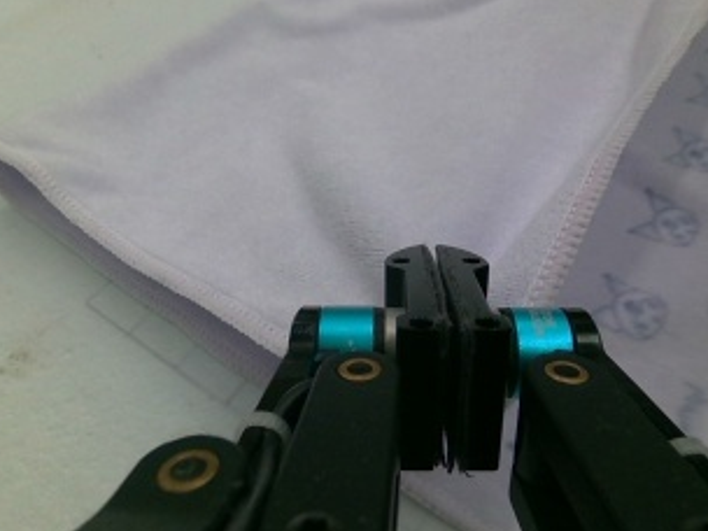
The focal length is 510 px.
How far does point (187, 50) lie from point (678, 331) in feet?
0.887

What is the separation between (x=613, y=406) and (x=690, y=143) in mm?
227

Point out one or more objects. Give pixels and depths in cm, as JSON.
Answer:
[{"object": "cloth", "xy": [355, 126], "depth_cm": 23.6}]

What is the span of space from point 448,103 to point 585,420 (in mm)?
204

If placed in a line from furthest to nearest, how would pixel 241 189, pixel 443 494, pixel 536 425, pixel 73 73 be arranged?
pixel 73 73, pixel 241 189, pixel 443 494, pixel 536 425

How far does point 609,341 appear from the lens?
175 mm

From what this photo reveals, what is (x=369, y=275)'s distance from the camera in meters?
0.185

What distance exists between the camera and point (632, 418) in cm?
6.0

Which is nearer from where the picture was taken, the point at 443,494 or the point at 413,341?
the point at 413,341

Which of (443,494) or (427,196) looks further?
(427,196)

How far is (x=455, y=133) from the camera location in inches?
8.95

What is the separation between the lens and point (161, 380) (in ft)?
0.572

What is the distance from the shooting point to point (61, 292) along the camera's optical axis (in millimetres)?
198

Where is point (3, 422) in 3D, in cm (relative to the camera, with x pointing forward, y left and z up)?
(16.9, 11.3, -5.1)

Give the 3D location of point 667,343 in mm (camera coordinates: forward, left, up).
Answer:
(173, -112, -28)

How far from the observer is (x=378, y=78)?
258 mm

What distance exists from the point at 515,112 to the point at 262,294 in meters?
0.142

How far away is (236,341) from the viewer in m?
0.175
